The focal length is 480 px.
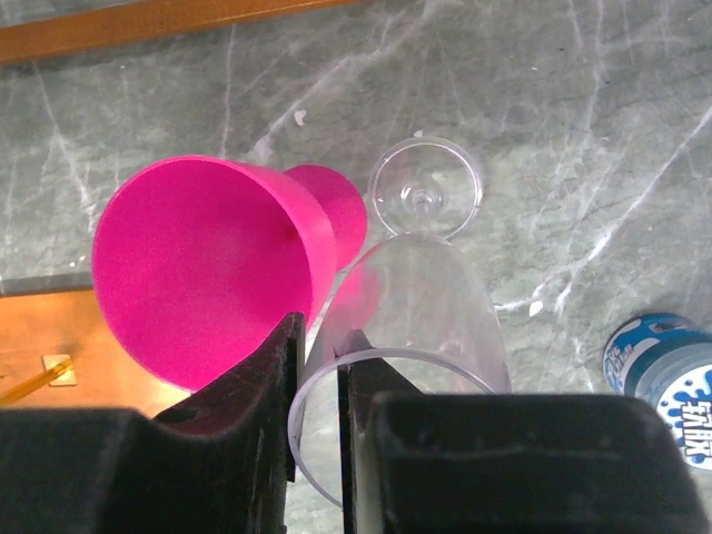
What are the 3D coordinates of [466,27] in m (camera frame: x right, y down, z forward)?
(0.064, -0.140, 0.282)

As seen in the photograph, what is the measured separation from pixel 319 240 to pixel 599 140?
7.95 inches

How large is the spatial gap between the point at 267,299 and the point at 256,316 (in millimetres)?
14

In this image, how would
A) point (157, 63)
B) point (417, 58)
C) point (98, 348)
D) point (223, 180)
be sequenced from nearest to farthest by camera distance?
point (223, 180) → point (417, 58) → point (157, 63) → point (98, 348)

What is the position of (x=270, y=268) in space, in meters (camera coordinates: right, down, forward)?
(-0.046, 0.001, 0.256)

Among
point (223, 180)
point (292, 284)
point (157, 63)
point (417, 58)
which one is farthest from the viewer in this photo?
point (157, 63)

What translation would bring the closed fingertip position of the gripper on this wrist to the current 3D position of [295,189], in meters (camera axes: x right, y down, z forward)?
(-0.013, -0.047, 0.032)

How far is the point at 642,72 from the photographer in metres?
0.274

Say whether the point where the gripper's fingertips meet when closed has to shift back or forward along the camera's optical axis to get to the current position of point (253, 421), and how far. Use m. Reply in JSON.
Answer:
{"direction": "back", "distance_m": 0.082}

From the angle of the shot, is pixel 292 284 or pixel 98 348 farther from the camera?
pixel 98 348

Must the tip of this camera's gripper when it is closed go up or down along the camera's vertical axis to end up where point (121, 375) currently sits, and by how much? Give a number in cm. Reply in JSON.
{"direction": "down", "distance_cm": 6.2}

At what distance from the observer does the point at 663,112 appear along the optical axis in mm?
277

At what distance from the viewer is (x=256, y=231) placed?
25.6 cm

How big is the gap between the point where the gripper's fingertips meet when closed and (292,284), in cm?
10.1

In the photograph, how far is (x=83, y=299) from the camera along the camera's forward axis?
1.111 ft

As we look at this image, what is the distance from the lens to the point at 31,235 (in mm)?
357

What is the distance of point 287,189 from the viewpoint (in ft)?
0.562

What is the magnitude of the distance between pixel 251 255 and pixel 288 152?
0.303 feet

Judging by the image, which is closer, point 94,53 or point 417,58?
point 417,58

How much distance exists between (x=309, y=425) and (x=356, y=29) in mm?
254

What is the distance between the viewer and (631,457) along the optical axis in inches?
1.24

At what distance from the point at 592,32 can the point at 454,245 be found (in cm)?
14.3

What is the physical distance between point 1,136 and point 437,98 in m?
0.314

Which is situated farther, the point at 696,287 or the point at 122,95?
the point at 122,95

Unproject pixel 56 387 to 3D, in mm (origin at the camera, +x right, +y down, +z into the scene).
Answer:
(-229, 92, 360)

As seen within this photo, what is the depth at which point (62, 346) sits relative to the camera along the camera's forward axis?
1.149ft

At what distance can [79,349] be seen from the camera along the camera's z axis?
348 millimetres
